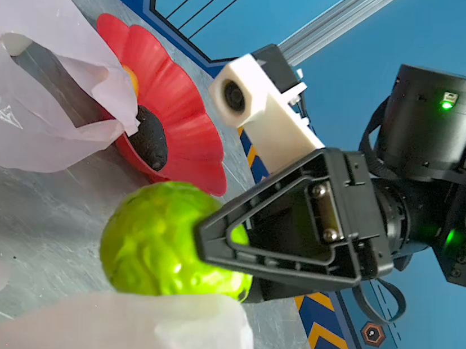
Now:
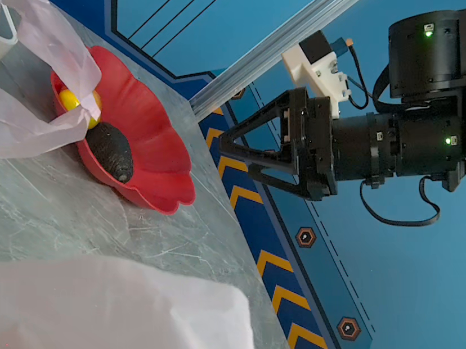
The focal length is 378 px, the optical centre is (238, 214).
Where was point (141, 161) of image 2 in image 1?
[175, 147]
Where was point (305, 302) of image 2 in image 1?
[329, 302]
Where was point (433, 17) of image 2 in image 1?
moved
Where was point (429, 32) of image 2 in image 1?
moved
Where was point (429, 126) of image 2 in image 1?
moved
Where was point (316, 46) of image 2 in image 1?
moved
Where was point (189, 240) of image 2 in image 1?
hidden
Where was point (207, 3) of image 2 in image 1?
out of view
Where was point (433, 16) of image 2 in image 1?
moved
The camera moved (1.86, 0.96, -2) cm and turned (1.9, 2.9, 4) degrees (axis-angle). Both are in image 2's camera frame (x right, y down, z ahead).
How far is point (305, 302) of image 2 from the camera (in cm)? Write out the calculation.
Match in image 1: (329, 302)
Lens distortion: small, but non-square pixels can throw off triangulation
Depth ≈ 82.0 cm
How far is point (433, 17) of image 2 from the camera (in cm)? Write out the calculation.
Match in image 1: it moved, so can't triangulate
Depth ≈ 30.4 cm
